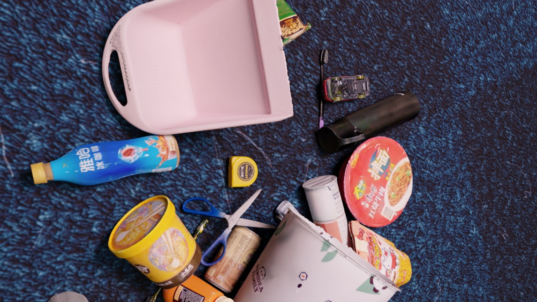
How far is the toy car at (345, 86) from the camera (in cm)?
89.9
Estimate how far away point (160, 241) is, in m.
0.642
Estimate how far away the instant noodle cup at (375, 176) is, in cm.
93.2
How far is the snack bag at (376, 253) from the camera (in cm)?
90.7
